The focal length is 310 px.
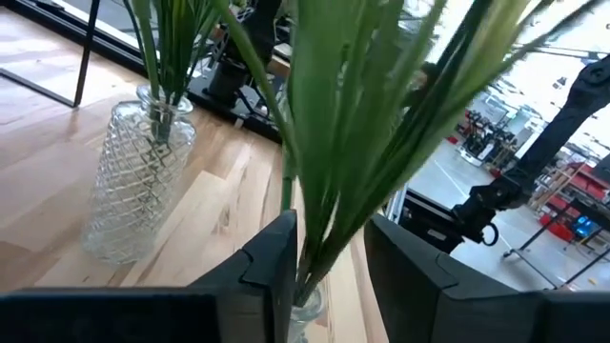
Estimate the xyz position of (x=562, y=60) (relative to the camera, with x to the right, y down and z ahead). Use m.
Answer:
(3.153, -1.398, 3.759)

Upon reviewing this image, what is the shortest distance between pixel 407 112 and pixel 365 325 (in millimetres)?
289

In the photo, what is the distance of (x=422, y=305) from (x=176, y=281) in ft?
0.778

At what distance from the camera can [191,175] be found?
1.256ft

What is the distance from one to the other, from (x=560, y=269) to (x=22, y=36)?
430.2cm

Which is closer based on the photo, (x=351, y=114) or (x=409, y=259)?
(x=409, y=259)

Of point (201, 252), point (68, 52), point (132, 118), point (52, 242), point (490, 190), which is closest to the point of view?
point (132, 118)

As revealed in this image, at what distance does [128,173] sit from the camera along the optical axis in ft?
0.678

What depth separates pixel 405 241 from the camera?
8.1 cm

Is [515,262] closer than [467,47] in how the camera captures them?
No

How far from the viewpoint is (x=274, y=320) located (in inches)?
2.72

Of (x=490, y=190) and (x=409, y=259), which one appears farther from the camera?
(x=490, y=190)

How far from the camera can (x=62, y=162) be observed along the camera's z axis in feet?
0.969

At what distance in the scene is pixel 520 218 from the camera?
13.392 ft

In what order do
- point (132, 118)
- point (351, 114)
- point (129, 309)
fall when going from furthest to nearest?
point (132, 118), point (351, 114), point (129, 309)

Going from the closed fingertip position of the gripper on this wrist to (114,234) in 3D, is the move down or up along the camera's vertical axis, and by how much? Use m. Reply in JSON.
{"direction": "down", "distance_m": 0.026}

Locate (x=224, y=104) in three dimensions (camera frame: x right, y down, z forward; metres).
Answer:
(-0.151, -0.128, 0.566)

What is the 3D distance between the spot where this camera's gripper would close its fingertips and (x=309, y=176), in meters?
0.022

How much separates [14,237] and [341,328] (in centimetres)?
27.7

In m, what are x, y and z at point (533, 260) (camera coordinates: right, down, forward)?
(2.243, 0.858, 3.024)

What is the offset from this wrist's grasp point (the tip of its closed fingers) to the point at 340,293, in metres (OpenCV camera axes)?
(0.027, 0.114, 0.231)

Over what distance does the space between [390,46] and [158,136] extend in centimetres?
16.7

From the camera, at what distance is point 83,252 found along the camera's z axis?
0.234 meters

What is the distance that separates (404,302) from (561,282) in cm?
385.6

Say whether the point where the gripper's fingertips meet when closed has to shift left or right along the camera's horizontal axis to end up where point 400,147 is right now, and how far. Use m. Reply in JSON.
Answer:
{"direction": "right", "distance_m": 0.019}

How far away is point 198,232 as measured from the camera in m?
0.310

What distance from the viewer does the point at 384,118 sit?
0.093 m
